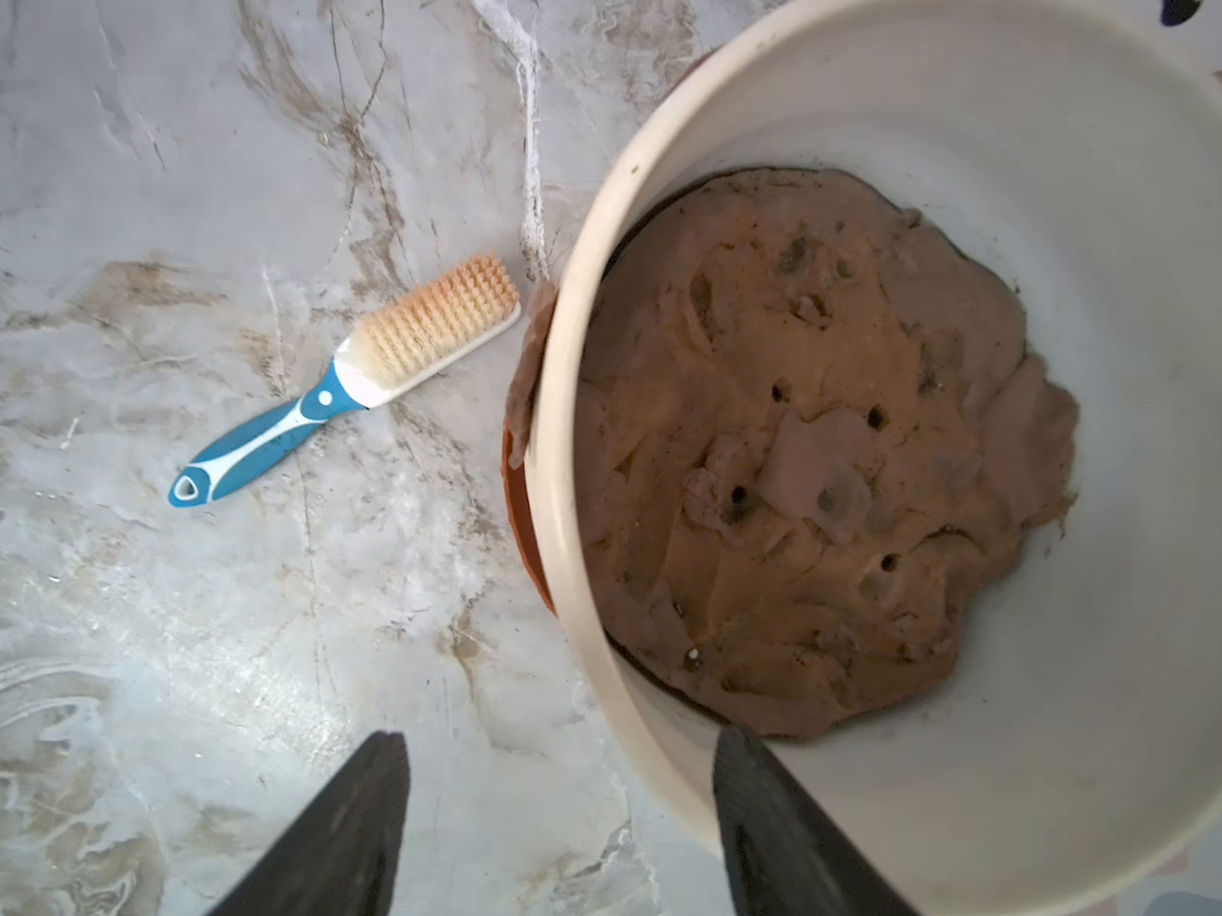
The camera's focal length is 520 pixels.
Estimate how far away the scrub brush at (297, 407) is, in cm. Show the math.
Actual size ≈ 18.5 cm
Edge pixels: (173, 484), (509, 278)
Apparent size = √((509 - 173)² + (484 - 278)²) = 394 px
Depth = focal length × actual size / apparent size = 520 × 18.5 / 394 = 24.4 cm
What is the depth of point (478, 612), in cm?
27.3
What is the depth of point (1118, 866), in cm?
12.1
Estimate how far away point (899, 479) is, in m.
0.179
